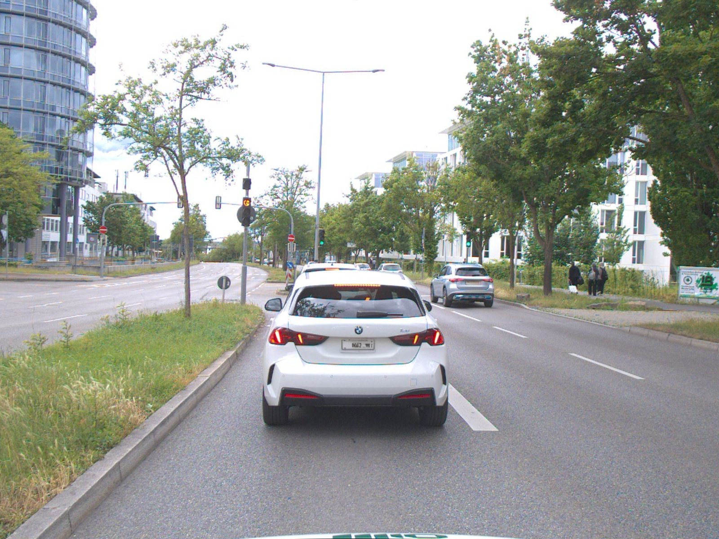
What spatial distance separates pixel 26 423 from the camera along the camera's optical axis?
5.04 meters

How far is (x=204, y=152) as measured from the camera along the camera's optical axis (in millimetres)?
15730

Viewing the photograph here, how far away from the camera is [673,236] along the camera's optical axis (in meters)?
33.4

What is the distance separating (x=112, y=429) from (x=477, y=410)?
3.92 m

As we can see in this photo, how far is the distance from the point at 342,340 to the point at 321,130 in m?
33.1

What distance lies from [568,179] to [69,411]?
3050 centimetres

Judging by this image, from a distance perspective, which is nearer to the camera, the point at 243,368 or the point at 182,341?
the point at 243,368

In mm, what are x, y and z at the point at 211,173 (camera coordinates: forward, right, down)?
(15076, -3086, -1914)

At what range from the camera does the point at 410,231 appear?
6868 centimetres

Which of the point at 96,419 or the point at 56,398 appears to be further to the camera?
the point at 56,398

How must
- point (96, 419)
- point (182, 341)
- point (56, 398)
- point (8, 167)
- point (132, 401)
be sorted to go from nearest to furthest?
point (96, 419)
point (56, 398)
point (132, 401)
point (182, 341)
point (8, 167)

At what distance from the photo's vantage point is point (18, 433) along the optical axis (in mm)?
5213

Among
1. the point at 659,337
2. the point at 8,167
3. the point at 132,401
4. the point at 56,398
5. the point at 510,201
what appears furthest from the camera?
the point at 8,167

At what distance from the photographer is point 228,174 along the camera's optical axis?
593 inches

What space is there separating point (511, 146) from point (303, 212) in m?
35.0

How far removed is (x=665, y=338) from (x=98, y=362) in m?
12.4

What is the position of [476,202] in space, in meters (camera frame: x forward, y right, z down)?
(41.04, 6.62, -3.62)

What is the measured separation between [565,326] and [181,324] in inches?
405

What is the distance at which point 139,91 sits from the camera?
1571 centimetres

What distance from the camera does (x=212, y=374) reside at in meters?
9.20

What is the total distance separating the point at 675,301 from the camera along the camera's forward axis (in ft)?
102

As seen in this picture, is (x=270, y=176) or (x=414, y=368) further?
(x=270, y=176)

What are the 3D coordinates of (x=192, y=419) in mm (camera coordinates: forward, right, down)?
(7244, -1672, 1430)
